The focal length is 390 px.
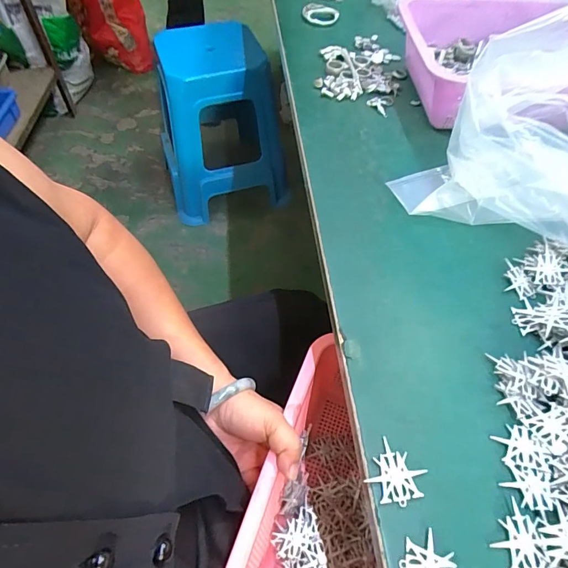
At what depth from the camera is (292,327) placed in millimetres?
563

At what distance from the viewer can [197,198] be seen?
128.9cm

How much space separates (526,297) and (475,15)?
457mm

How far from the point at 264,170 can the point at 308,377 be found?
40.19 inches

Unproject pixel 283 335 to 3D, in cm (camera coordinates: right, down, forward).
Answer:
(0.0, 7.3, 55.9)

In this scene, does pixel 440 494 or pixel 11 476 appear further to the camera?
pixel 440 494

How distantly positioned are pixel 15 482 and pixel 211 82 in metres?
1.076

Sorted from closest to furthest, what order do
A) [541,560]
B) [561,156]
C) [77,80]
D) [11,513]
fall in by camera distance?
[11,513] < [541,560] < [561,156] < [77,80]

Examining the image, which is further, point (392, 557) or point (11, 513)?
point (392, 557)

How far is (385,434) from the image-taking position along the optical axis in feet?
0.927

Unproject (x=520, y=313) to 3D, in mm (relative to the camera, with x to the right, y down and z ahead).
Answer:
(205, 25, 341)

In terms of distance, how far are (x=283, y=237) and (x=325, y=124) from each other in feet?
2.785

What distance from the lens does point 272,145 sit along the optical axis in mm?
1243

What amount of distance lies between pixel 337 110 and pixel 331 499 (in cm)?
45.4

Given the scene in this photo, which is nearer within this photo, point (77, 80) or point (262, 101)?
point (262, 101)

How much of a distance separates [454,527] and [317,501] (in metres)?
0.157

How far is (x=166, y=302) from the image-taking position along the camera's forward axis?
1.159ft

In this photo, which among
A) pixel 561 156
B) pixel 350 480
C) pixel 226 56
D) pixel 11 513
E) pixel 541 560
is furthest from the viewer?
pixel 226 56

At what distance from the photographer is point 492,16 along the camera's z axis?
0.573m

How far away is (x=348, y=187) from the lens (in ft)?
1.395

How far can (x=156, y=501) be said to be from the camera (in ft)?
0.621

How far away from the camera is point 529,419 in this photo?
11.16 inches

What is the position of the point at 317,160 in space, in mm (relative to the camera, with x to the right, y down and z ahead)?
(39, -141, 447)
